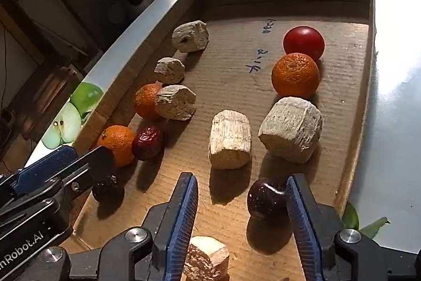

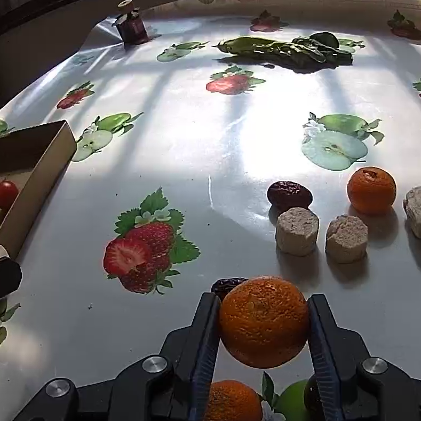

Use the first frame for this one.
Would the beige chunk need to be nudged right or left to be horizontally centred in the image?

left

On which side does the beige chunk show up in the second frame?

right

